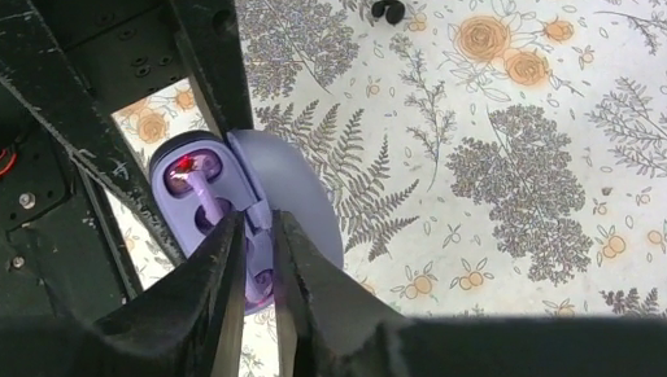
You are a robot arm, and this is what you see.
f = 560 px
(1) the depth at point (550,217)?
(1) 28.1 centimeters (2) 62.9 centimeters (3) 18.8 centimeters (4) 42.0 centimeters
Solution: (4)
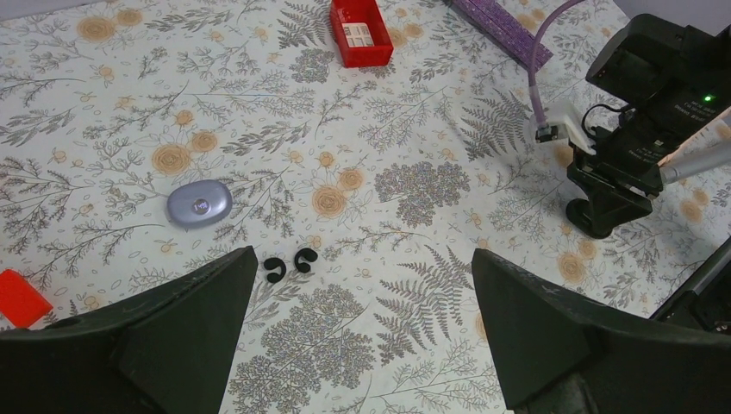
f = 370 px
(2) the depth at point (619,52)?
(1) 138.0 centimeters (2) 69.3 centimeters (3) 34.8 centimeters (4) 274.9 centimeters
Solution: (3)
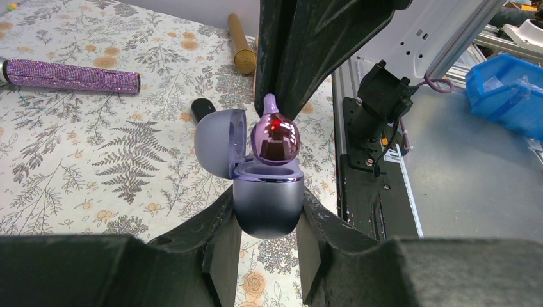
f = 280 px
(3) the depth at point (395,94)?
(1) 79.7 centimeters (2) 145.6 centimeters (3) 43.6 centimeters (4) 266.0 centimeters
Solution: (3)
